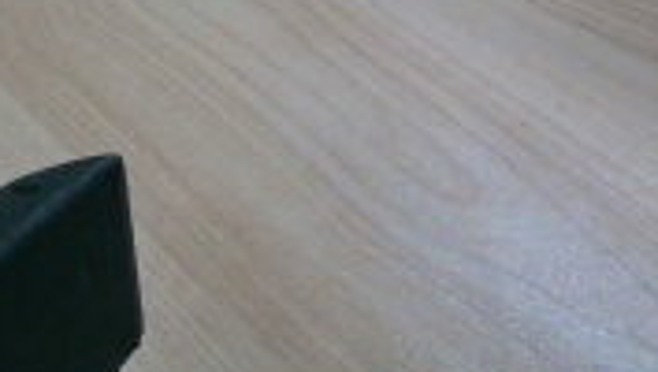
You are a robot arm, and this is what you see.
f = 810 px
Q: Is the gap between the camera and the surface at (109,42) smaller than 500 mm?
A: Yes
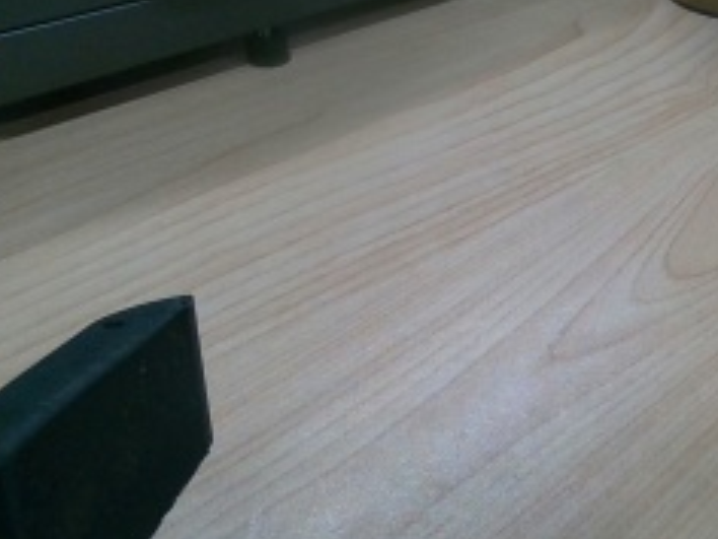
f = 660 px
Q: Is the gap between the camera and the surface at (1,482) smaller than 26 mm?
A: No
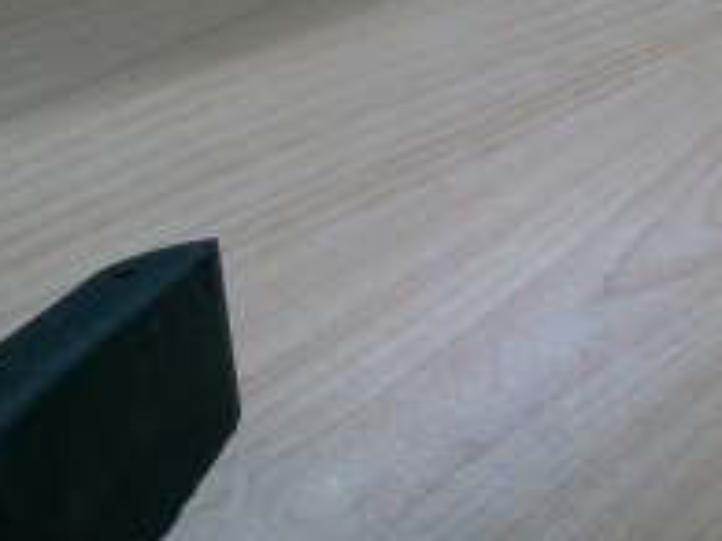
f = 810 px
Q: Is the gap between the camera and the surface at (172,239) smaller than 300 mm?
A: Yes
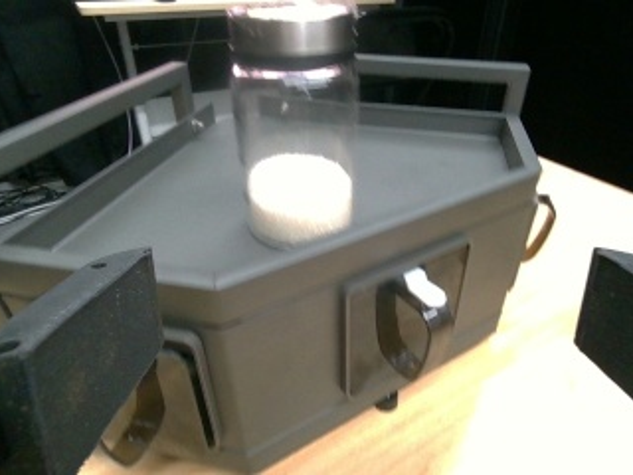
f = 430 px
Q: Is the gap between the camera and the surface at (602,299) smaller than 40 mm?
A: No
